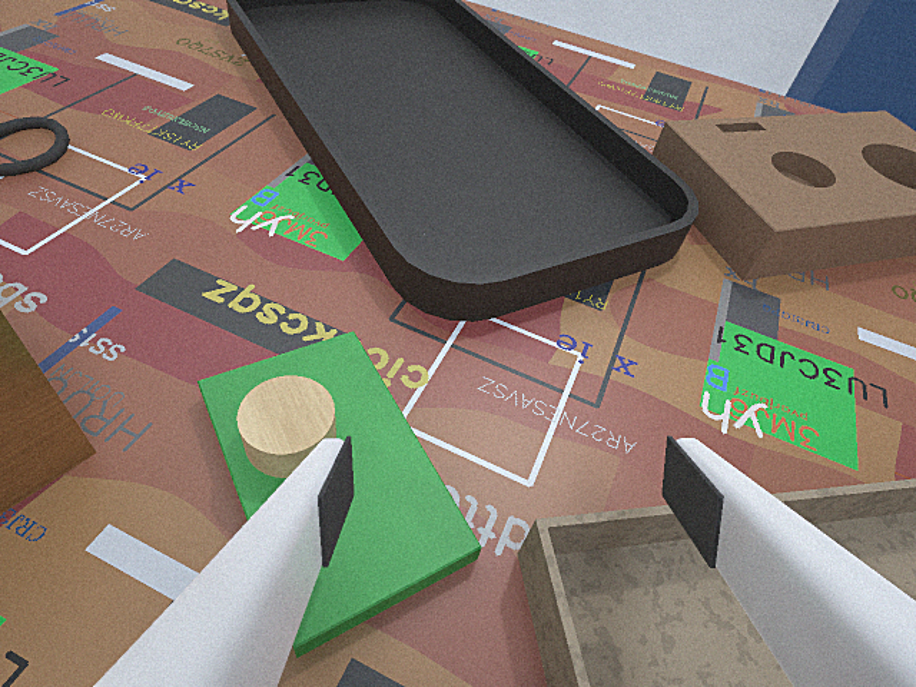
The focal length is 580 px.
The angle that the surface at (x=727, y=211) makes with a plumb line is 0°.
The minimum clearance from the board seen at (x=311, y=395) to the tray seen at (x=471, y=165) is 3.0 centimetres.
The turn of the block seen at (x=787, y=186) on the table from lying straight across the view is 18°.
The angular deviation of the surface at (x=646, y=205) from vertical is 89°.
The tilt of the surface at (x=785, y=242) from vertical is 0°.
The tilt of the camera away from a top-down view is 42°.
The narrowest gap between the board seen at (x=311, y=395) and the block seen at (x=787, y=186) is 16.8 centimetres.
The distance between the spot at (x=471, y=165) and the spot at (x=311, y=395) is 16.2 centimetres.
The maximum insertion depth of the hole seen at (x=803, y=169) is 1.1 centimetres.
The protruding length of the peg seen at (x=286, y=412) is 1.3 centimetres.
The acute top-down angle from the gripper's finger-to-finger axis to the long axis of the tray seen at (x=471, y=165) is 61°.
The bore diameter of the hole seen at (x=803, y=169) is 3.0 centimetres.
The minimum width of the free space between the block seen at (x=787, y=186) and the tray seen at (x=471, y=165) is 1.0 centimetres.
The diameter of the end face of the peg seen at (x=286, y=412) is 2.5 centimetres.
